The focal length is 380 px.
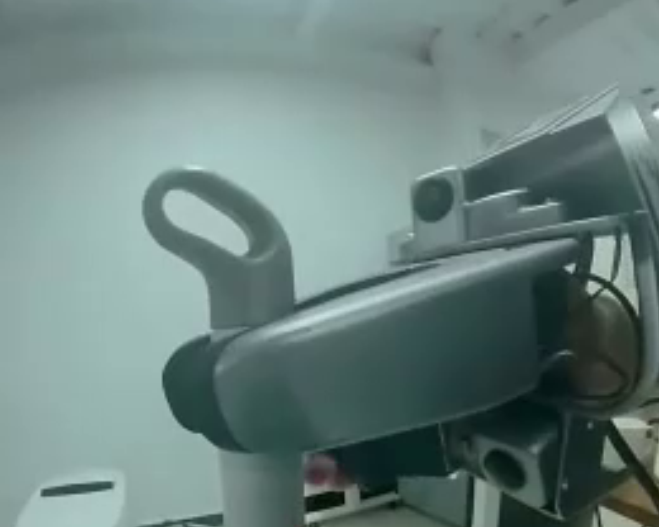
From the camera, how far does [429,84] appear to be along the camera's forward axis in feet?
8.60

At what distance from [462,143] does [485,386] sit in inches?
104.35

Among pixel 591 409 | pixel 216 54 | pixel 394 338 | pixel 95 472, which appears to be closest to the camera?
pixel 394 338

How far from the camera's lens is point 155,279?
1.69m

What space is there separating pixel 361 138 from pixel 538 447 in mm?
2304

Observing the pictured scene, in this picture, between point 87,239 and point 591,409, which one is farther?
point 87,239

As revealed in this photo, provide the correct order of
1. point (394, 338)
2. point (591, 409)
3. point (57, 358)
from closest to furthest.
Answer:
point (394, 338) < point (591, 409) < point (57, 358)

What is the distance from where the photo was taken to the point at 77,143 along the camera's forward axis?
167.5 centimetres

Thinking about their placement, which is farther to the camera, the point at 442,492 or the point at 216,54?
the point at 216,54

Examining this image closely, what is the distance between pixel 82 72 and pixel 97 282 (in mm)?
1132

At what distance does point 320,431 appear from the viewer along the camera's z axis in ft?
0.23

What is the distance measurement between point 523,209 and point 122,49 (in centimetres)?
236.0

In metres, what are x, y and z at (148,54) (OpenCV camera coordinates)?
(-0.893, -1.166, 1.906)

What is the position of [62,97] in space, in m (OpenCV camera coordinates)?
(-1.272, -0.928, 1.688)

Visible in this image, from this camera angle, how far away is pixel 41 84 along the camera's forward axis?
166.2 cm

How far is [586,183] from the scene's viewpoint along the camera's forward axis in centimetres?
11.9

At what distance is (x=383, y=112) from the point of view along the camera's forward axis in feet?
7.86

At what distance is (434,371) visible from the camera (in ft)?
0.25

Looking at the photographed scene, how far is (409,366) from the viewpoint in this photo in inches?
2.98

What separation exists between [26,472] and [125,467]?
1.652ft

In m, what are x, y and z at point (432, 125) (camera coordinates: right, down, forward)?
(0.652, -0.889, 2.530)

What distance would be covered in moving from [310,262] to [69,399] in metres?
1.37

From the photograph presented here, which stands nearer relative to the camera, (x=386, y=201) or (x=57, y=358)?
(x=57, y=358)
